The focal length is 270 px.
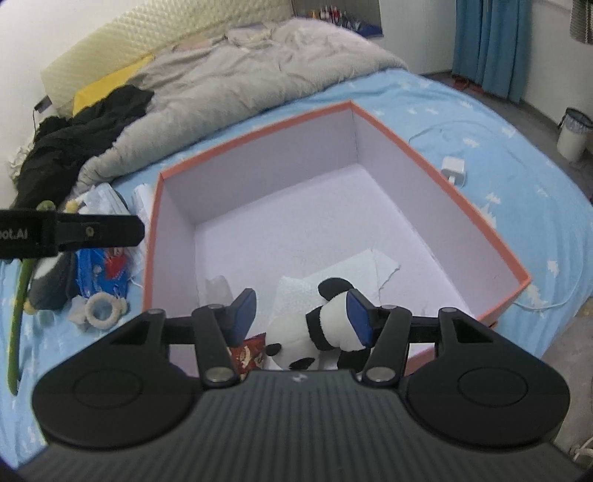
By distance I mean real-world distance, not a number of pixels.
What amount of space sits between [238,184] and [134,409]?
15.52 inches

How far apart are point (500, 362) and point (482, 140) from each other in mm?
539

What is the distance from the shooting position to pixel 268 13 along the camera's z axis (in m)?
1.41

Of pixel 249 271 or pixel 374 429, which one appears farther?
pixel 249 271

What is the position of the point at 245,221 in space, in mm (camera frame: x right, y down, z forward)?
(-85, -12, 420)

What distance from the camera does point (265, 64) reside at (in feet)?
2.41

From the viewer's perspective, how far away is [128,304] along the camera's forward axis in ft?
1.20

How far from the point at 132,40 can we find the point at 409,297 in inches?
78.33

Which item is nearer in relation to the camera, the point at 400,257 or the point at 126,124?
the point at 400,257

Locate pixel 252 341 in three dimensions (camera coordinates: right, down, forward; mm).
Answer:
(-52, 120, 274)

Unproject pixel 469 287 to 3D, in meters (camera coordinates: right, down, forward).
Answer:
(0.173, 0.060, 0.242)

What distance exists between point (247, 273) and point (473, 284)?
27.3 centimetres

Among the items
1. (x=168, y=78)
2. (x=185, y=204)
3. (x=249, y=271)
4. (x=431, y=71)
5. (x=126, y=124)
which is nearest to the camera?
(x=249, y=271)

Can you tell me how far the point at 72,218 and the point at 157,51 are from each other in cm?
186.7

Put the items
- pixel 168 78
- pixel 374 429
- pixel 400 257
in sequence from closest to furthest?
pixel 374 429, pixel 400 257, pixel 168 78

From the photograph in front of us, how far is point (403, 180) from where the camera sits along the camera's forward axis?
12.52 inches

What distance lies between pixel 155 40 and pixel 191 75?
3.313ft

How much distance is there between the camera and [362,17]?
1.42 meters

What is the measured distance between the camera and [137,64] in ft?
4.23

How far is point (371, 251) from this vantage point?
33.6 cm

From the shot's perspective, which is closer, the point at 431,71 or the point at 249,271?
the point at 249,271

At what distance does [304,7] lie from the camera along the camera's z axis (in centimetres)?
144.9

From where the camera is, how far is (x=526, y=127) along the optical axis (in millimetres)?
1291
